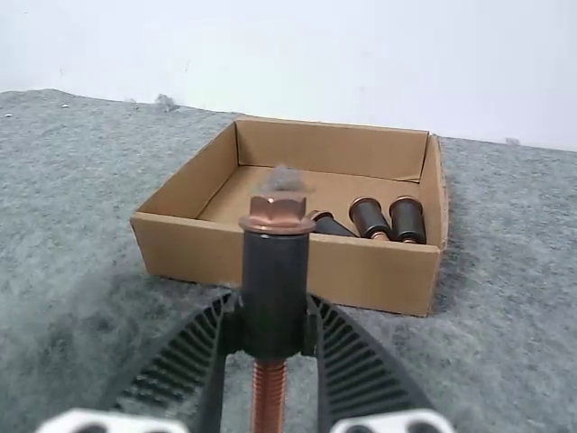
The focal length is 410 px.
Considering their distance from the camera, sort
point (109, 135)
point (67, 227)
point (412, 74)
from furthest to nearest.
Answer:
point (109, 135) > point (412, 74) > point (67, 227)

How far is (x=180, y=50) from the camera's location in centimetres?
49.3

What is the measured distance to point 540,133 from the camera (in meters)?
0.372

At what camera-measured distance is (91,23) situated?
1.749 feet

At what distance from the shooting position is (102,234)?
274 millimetres

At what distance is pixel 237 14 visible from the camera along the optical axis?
1.446 ft

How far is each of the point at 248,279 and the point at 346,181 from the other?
0.743 feet

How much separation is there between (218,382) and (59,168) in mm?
354

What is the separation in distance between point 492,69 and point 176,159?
0.299 m

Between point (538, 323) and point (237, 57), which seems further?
point (237, 57)

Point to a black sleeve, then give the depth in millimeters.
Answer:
(272, 280), 105 millimeters

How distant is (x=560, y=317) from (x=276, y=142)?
0.226 meters

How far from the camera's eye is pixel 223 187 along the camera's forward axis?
0.324 metres

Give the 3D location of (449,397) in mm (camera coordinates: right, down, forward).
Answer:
(62, 73, 165)

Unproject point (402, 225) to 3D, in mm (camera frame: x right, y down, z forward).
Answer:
(62, 5, 238)

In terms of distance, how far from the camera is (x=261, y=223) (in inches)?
4.03

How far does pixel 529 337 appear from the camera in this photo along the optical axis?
188 mm

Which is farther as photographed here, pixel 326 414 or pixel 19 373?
pixel 19 373
